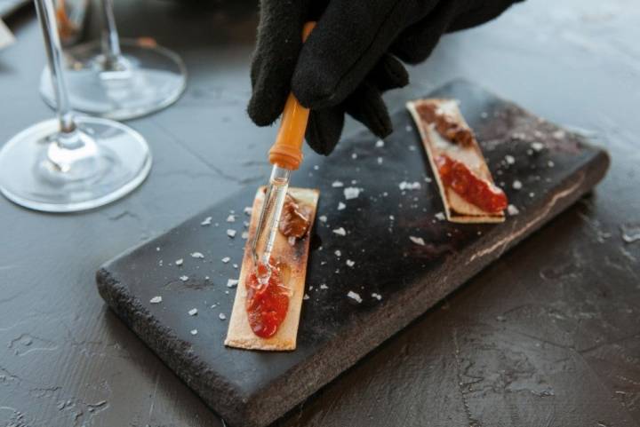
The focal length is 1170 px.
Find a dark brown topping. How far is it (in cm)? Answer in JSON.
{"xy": [445, 124], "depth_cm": 58.2}
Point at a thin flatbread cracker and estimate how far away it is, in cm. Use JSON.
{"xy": [292, 281], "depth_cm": 49.0}
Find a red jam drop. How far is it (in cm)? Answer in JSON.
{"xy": [267, 299], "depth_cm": 47.4}
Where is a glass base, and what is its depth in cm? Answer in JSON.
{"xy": [120, 80], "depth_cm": 64.4}
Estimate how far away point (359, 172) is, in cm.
55.8
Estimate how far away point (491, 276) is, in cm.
53.6
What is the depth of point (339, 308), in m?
0.484
